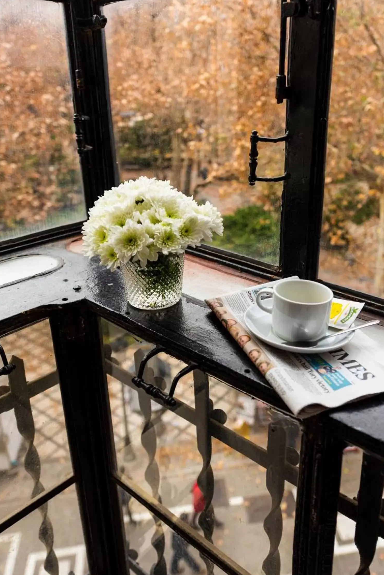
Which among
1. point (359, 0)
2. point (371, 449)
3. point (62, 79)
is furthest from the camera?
point (62, 79)

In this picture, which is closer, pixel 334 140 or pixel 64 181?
pixel 334 140

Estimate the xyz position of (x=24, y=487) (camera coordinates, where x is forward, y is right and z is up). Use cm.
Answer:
(132, -43, -51)

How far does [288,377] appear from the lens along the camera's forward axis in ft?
2.56

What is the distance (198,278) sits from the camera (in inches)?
49.5

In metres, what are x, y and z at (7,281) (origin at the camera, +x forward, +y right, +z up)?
(1.28, -0.47, 0.02)

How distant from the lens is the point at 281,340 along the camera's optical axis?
854 millimetres

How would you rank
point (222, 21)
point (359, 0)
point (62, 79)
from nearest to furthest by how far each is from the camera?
point (359, 0) → point (222, 21) → point (62, 79)

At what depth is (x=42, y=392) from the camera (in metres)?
1.29

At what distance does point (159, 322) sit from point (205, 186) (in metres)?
0.42

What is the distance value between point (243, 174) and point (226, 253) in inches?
8.4

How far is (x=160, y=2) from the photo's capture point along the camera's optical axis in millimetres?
1155

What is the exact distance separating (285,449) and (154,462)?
0.46m

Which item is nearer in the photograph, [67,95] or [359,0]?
[359,0]

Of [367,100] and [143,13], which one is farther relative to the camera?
[143,13]

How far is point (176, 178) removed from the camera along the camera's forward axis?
4.32ft

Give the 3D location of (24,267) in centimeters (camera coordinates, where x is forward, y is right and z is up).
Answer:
(133, -44, 5)

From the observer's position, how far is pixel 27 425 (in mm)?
1304

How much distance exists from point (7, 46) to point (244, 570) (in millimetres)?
1347

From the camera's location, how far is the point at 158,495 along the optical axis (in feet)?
4.34

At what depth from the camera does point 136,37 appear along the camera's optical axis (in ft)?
4.10

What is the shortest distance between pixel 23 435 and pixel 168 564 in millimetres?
534

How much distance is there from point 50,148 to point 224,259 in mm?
578
